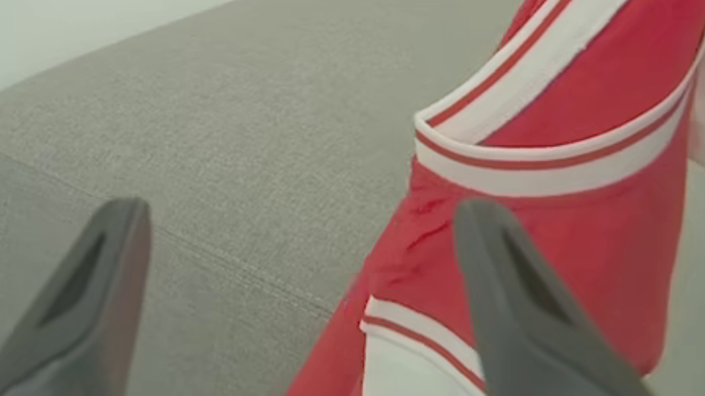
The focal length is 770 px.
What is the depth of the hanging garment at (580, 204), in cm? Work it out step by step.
True span ~ 9.6 cm
Edge pixels: (415, 131), (677, 247)
Apparent span = sqrt((677 - 415)**2 + (247 - 131)**2) = 287 px
Distance from the camera = focal length * true span / apparent span = 770 * 9.6 / 287 = 25.8 cm
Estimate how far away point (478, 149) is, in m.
0.26
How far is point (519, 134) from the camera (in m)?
0.26
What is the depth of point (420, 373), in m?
0.29
